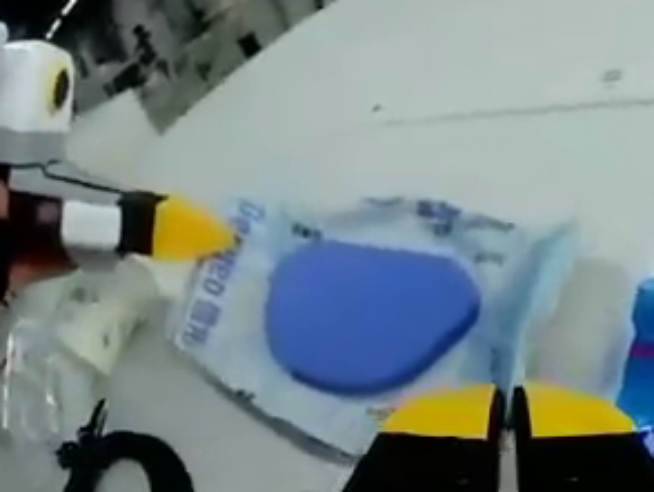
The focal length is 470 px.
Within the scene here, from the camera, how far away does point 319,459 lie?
0.180 meters

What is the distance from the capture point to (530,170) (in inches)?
9.24

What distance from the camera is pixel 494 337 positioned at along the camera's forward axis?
16.1cm

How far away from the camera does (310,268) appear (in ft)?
0.812

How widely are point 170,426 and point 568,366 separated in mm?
205

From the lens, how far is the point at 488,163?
258 mm

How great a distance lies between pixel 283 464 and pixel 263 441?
0.056 feet

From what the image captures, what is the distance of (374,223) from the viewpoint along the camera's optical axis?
9.82 inches

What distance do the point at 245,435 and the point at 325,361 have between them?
0.057 metres

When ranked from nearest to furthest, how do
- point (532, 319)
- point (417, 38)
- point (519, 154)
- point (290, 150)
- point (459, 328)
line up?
1. point (532, 319)
2. point (459, 328)
3. point (519, 154)
4. point (290, 150)
5. point (417, 38)

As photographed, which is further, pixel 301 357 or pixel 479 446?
pixel 301 357

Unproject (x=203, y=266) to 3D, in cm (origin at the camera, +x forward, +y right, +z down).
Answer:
(26.3, -7.1, 1.3)

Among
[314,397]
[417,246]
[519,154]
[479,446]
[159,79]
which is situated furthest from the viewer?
[159,79]

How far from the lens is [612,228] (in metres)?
0.177

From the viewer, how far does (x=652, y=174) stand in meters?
0.182

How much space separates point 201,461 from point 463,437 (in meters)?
0.170

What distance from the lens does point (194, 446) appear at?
22.0cm

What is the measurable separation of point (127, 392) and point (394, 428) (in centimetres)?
25.0

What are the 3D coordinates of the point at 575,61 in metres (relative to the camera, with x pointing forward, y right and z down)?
(0.296, 0.180, -0.138)

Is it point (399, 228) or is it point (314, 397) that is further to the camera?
point (399, 228)

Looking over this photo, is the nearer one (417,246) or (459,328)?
(459,328)

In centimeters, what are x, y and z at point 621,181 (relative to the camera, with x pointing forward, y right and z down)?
(19.2, 13.9, -2.9)

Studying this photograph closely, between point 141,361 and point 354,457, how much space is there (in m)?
0.186
